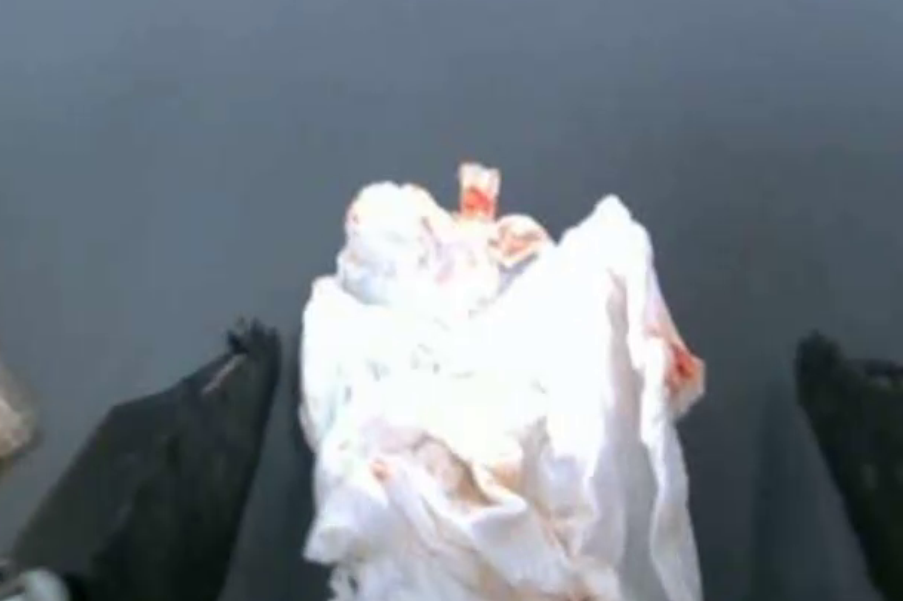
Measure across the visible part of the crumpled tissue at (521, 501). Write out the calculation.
True span ≈ 4.9 cm
Opposite edges: (314, 504), (687, 499)
Span in pixels = √((687 − 314)² + (504 − 499)²) = 373 px
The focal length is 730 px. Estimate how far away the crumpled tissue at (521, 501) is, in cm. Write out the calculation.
Distance = focal length × true span ÷ span in pixels = 730 × 4.9 ÷ 373 = 9.6 cm
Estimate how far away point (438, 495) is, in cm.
9.0
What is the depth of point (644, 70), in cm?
15.6
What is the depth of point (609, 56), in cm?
15.7
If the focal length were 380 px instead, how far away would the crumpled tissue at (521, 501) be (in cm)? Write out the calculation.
Distance = focal length × true span ÷ span in pixels = 380 × 4.9 ÷ 373 = 5.0 cm
